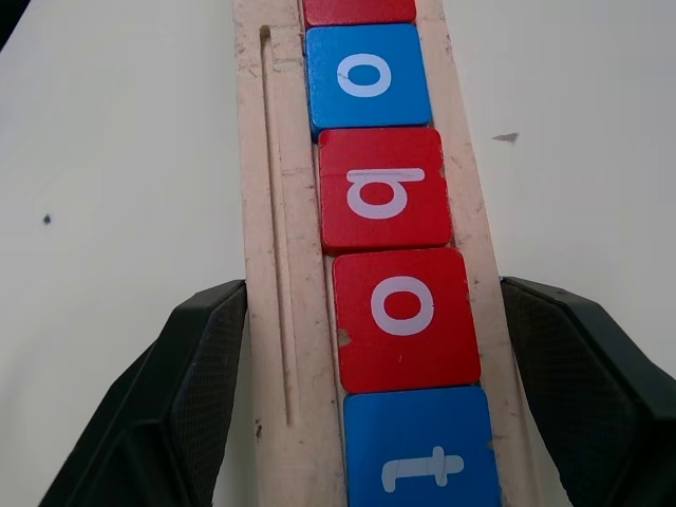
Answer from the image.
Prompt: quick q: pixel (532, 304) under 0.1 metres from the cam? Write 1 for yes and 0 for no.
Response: 1

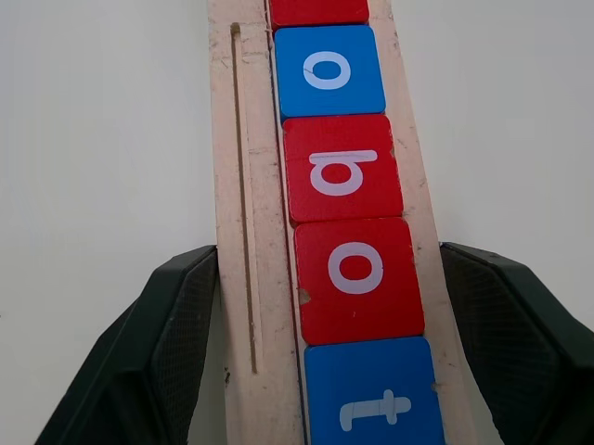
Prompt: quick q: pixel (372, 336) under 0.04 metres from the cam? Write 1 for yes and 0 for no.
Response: 0

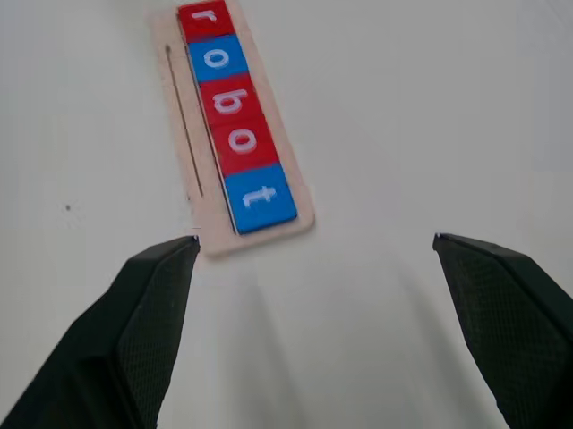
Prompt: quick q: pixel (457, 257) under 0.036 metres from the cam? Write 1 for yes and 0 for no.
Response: 0

